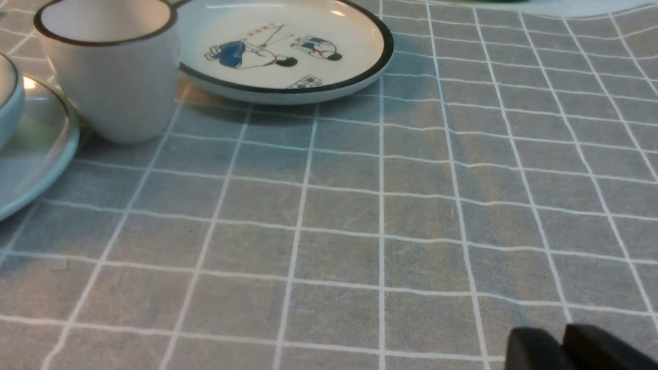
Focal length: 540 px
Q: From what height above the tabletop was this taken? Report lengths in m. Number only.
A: 0.222
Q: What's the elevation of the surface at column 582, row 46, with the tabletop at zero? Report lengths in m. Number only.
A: 0.000
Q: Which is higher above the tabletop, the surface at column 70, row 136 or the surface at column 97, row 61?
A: surface at column 97, row 61
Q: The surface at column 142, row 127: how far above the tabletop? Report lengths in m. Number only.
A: 0.016
